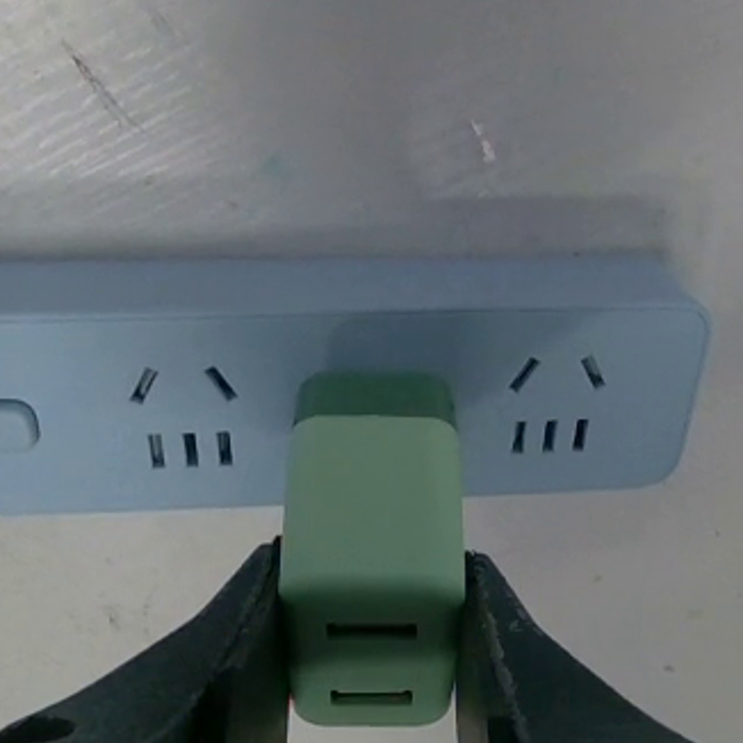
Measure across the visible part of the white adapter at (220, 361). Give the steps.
Real size ~ 4.7 cm
Edges: (220, 261), (222, 505)
Size in the image = sqrt((222 - 220)**2 + (505 - 261)**2) = 244 px
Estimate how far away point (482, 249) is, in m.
0.18
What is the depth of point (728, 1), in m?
0.16
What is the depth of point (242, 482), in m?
0.17
